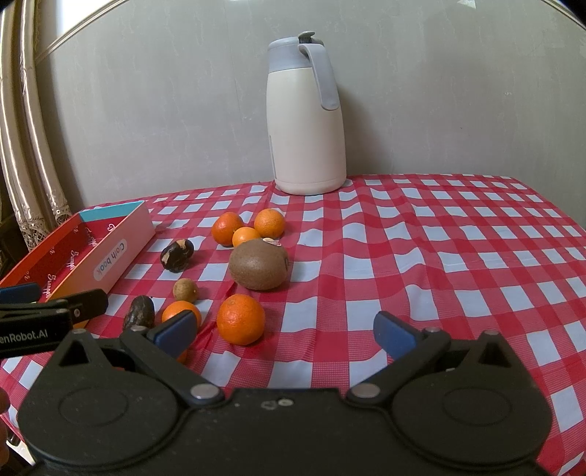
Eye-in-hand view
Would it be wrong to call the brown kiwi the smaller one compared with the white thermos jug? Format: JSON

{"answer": "no"}

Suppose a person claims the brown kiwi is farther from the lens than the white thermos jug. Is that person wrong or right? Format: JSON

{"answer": "wrong"}

